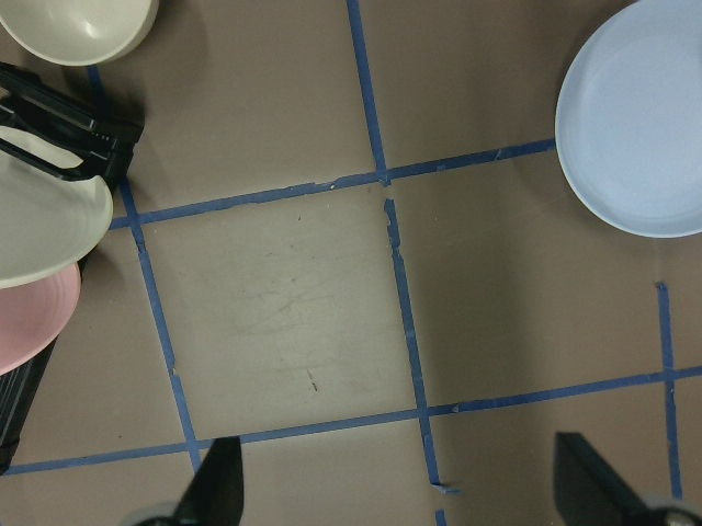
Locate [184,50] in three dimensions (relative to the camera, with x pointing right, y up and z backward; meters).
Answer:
(-0.151, 0.191, -0.454)

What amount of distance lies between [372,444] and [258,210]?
26.3 centimetres

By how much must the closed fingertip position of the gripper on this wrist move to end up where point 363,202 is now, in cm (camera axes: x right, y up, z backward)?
(-0.3, 11.6, -31.4)

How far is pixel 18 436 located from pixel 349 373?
358 millimetres

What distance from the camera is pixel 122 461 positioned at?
539 millimetres

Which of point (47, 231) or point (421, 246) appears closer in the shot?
point (47, 231)

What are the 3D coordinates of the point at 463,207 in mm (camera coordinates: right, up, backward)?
(102, 53, -472)

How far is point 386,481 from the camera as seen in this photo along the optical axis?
53.1 cm

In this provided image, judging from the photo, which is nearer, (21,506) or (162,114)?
(162,114)

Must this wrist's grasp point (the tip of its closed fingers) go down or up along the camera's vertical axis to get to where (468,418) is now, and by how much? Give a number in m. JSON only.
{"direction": "down", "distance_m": 0.097}

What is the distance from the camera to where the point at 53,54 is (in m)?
0.419

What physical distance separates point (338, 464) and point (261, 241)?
0.245 metres

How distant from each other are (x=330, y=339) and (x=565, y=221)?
0.248 meters

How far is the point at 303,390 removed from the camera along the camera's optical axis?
515mm

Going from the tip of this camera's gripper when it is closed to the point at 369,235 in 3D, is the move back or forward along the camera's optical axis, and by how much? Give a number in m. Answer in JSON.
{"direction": "forward", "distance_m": 0.320}

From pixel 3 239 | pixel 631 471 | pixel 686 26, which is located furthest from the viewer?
pixel 631 471

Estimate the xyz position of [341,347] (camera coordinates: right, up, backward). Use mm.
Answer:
(-12, -82, -504)

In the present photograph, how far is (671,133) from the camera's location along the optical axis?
17.65 inches

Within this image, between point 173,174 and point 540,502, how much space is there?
1.622 ft

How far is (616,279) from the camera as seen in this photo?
47.9 centimetres

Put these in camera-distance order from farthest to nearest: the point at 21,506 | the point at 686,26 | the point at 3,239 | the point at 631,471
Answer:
the point at 21,506, the point at 631,471, the point at 686,26, the point at 3,239

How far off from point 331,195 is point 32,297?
27.8 cm

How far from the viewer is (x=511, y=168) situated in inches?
18.24

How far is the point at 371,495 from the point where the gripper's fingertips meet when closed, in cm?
41.8

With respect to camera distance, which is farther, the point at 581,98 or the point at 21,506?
the point at 21,506

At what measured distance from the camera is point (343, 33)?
0.446m

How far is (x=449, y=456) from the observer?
522mm
